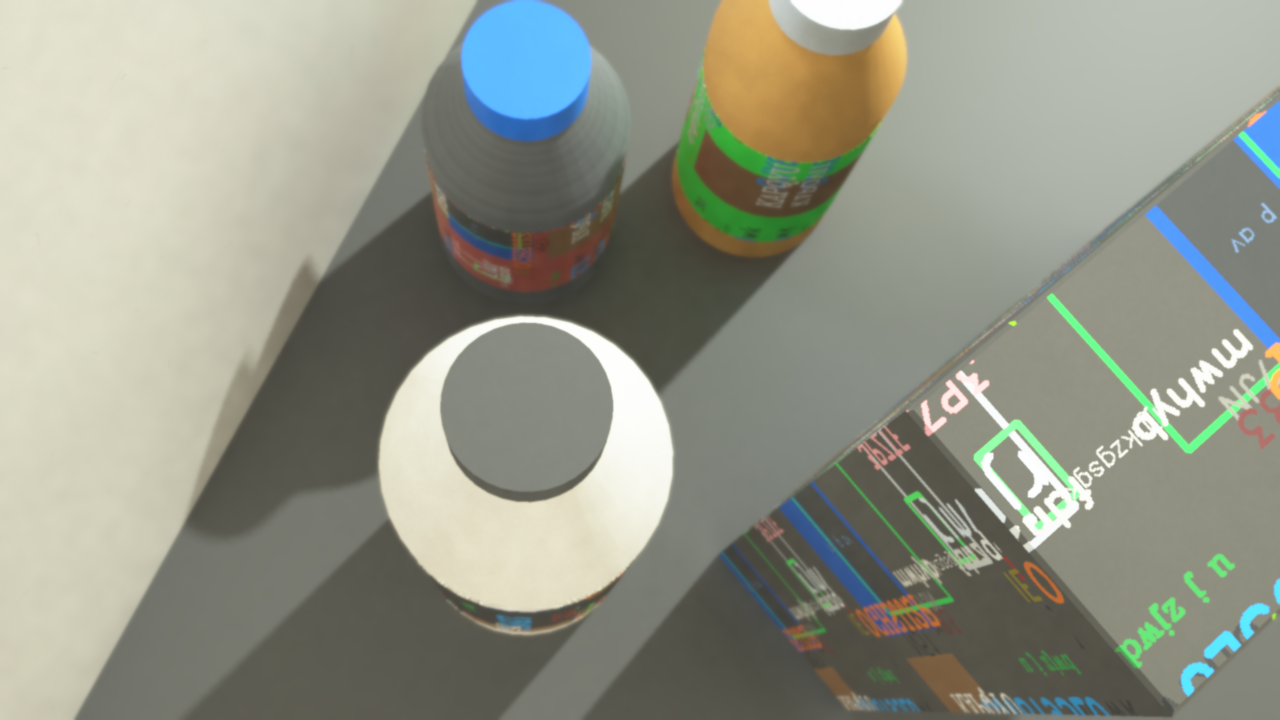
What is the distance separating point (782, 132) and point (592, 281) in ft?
0.338

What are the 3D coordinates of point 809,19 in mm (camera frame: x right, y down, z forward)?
(38, -76, 310)

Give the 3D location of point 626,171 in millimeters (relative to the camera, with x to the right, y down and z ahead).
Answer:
(-4, -60, 438)

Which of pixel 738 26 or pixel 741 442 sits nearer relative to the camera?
pixel 738 26

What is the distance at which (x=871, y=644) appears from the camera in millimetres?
325

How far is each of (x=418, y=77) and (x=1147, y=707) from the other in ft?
0.967

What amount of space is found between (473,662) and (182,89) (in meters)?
0.194

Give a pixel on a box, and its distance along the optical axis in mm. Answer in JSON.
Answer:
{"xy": [1065, 479], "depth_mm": 207}

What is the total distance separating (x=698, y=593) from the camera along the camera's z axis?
16.07 inches

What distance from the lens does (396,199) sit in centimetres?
43.0

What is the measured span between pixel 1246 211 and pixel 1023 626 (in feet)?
0.248

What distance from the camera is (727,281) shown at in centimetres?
43.2

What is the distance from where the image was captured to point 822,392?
42.6cm

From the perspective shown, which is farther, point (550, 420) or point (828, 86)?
point (828, 86)

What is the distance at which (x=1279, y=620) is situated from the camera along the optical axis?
42.0cm

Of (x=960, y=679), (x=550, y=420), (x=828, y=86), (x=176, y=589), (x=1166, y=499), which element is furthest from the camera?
(x=176, y=589)

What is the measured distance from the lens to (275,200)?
0.350 meters

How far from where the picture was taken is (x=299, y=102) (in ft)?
1.098
